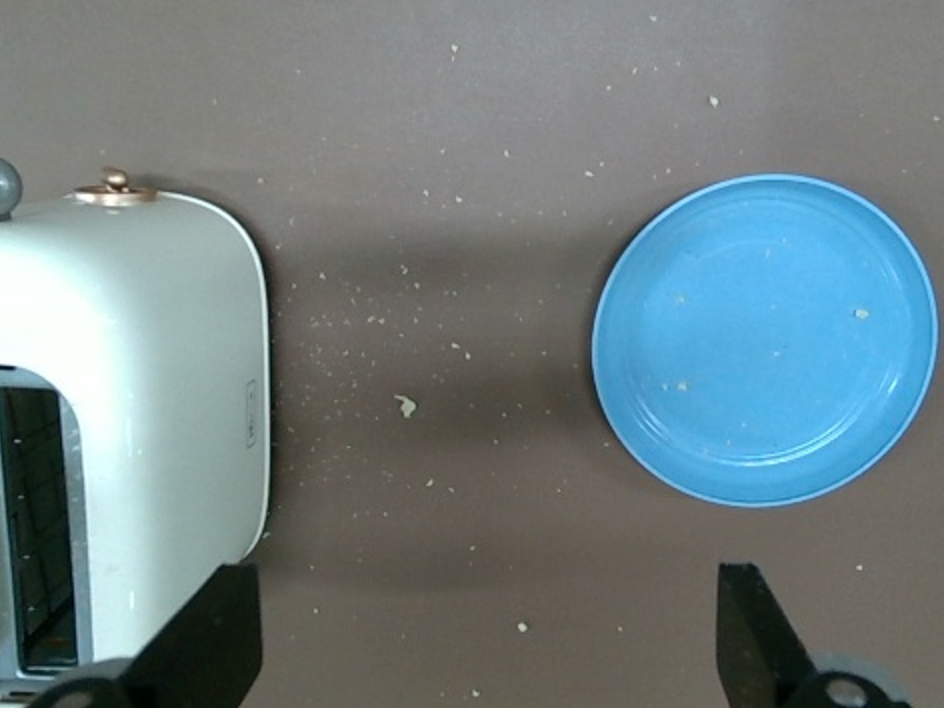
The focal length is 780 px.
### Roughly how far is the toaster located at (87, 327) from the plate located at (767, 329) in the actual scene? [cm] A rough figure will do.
35

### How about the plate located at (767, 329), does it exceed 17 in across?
nope

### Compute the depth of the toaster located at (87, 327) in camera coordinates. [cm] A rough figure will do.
30

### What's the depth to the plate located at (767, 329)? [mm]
461

